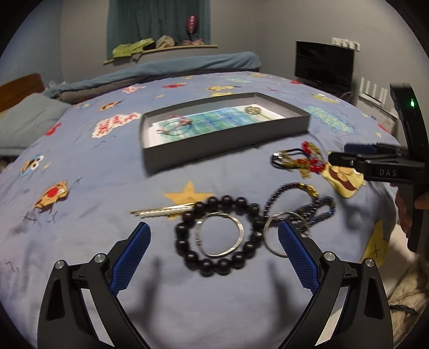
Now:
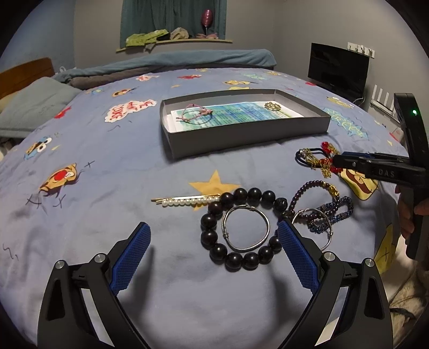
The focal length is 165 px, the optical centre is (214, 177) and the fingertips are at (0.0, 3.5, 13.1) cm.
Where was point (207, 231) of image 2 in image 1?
[180, 239]
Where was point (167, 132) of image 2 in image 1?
[142, 147]
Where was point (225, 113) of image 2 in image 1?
[204, 121]
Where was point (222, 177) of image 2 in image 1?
[196, 186]
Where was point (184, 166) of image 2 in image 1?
[160, 178]
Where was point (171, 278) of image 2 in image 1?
[149, 283]
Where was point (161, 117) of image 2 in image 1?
[141, 131]
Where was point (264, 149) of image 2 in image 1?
[239, 155]
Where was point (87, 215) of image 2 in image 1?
[76, 228]
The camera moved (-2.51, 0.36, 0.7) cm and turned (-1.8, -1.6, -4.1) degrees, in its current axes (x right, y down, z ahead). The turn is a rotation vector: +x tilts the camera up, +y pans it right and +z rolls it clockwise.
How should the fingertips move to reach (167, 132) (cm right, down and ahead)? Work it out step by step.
In image 1: (142, 147)
Lens distortion: too large to triangulate
Estimated depth ~ 18.4 cm
Right of the camera ~ -5.5 cm
Down from the camera ~ -5.3 cm
From the fingertips = (right, down, depth) - fingertips = (-5.5, -5.3, 18.4) - (0.0, 3.5, 13.1) = (-5.5, -8.8, 5.3) cm
Would the fingertips close on that exact spot? no
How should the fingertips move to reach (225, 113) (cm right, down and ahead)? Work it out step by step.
In image 1: (204, 121)
Lens distortion: too large to triangulate
Estimated depth ~ 31.8 cm
Right of the camera ~ 2.3 cm
Down from the camera ~ -13.1 cm
From the fingertips = (right, down, depth) - fingertips = (2.3, -13.1, 31.8) - (0.0, 3.5, 13.1) = (2.3, -16.6, 18.7) cm
Would the fingertips close on that exact spot? no
